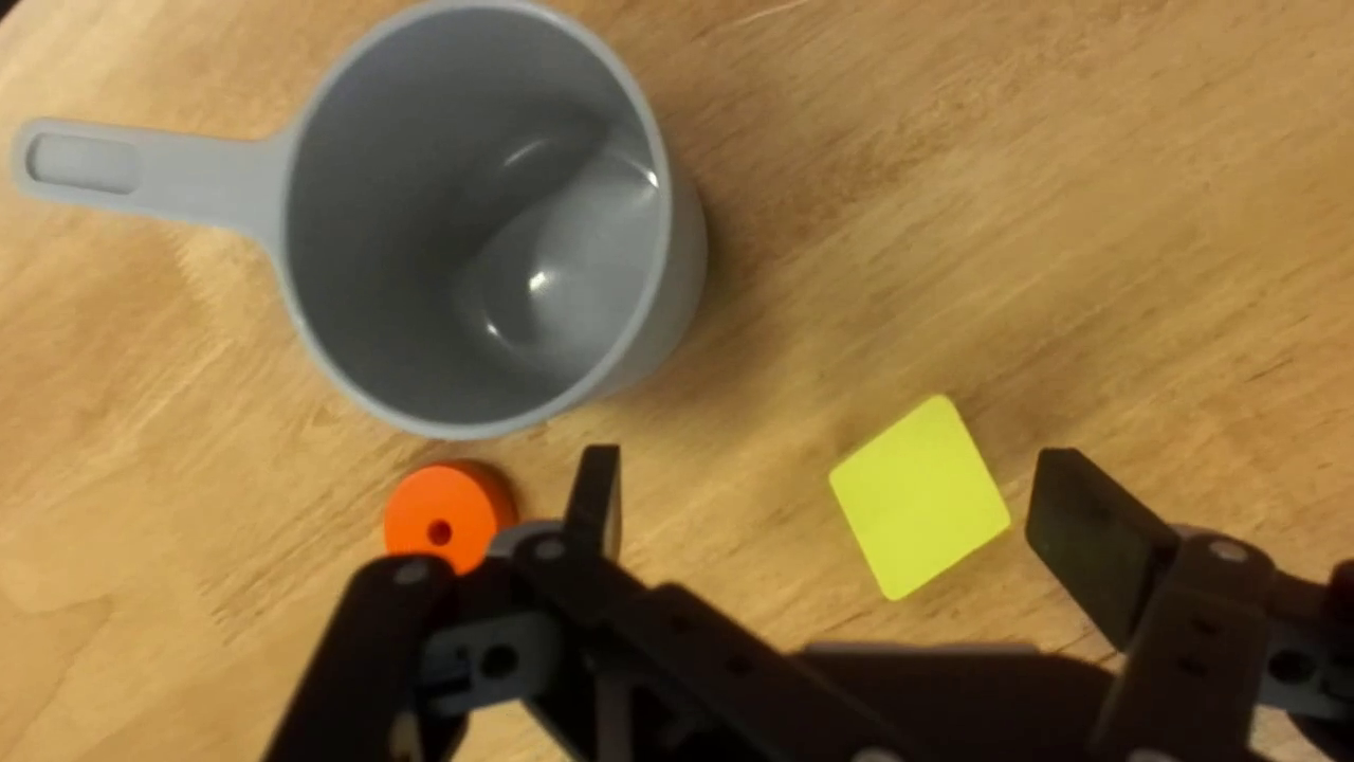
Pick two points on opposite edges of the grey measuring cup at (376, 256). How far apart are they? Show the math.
Physical size ≈ 7.4 cm
Endpoints: (324, 80), (431, 437)
Size in the image = √((431 − 324)² + (437 − 80)²) = 373 px
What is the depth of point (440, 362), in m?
0.188
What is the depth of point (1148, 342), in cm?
16.9
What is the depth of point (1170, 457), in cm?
16.8
